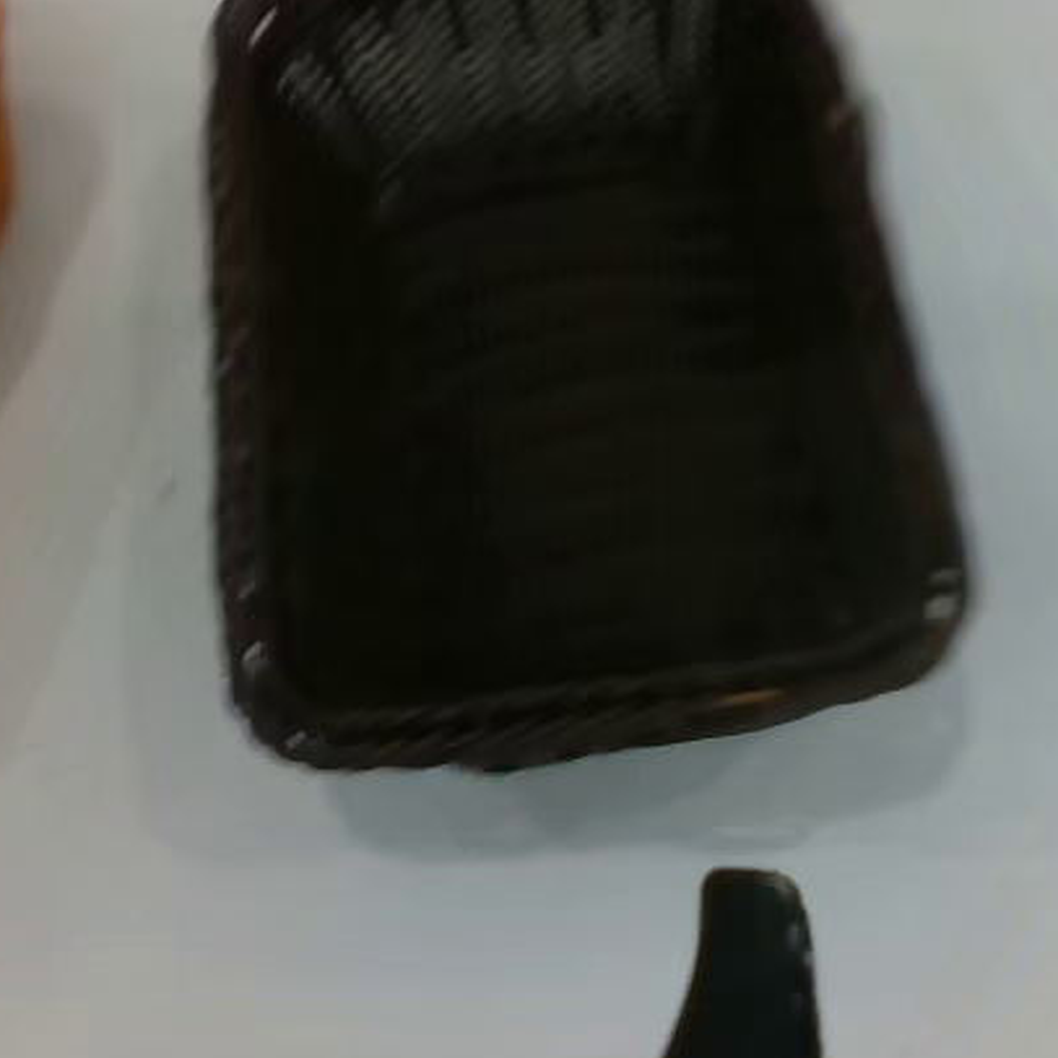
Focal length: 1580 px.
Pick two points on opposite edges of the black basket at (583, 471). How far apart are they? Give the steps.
Actual size ≈ 20.8 cm
Edge pixels: (216, 376), (895, 296)
Size in the image = √((895 - 216)² + (376 - 296)²) = 684 px
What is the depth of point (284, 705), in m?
0.43
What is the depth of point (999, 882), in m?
0.49
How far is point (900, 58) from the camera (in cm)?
63.5
